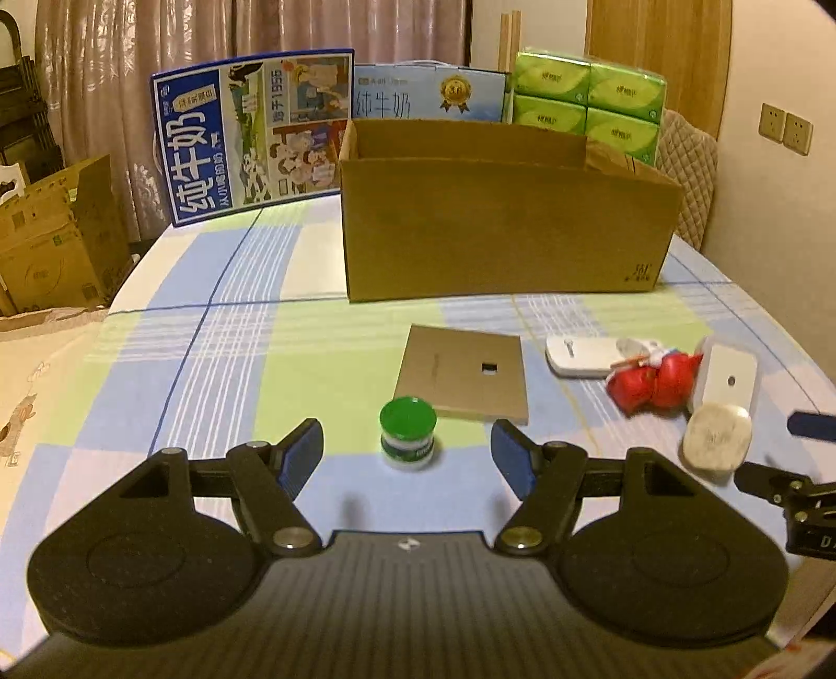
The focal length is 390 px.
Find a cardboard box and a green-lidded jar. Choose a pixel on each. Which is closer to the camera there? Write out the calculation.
Cardboard box: pixel (451, 208), depth ≈ 29.5 cm
Green-lidded jar: pixel (407, 418), depth ≈ 20.3 cm
Comparison: 20.3 < 29.5
Closer to the camera: green-lidded jar
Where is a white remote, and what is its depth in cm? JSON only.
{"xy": [573, 356], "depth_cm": 27.1}
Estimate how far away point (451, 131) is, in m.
0.440
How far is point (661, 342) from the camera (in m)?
0.309
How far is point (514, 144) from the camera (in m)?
0.457
